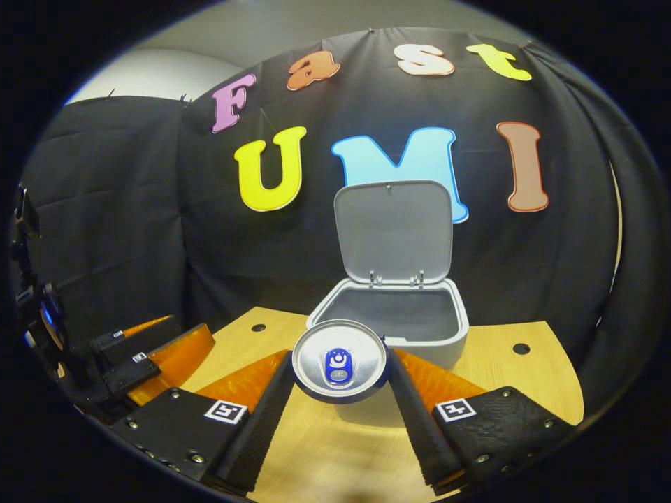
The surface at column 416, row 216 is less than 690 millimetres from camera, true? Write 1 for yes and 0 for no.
1
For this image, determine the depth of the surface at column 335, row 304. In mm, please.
around 345 millimetres
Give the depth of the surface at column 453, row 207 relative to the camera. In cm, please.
around 49.9 centimetres
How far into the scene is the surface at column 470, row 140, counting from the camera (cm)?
around 44.0 centimetres
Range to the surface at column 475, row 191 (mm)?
around 479 millimetres
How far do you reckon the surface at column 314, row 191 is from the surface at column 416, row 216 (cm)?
around 39.1 centimetres
